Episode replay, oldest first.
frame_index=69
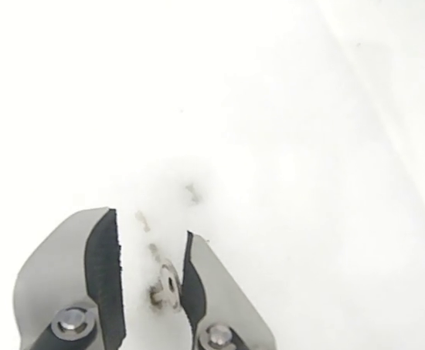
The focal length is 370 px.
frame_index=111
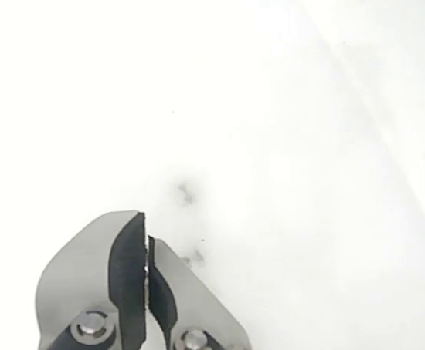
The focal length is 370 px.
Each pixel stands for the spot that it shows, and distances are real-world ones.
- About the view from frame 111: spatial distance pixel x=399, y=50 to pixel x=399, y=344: 0.117 m
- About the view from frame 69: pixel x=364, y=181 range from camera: 0.157 m
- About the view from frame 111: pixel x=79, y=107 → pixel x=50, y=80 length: 0.019 m
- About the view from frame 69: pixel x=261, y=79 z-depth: 0.165 m
